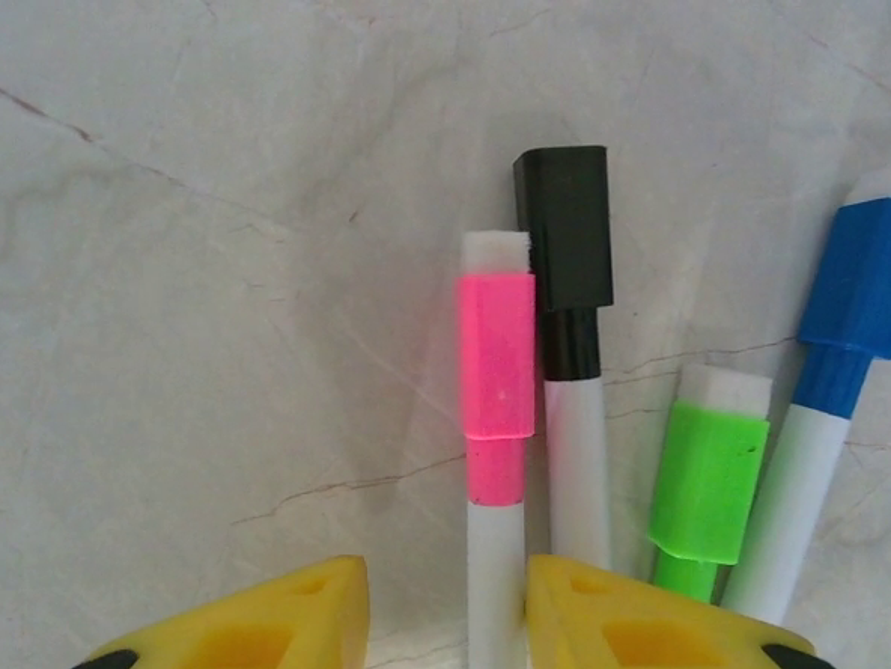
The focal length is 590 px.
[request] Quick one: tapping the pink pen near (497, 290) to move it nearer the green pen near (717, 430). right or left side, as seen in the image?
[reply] left
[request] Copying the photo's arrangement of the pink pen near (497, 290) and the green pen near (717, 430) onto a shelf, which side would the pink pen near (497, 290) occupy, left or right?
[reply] left
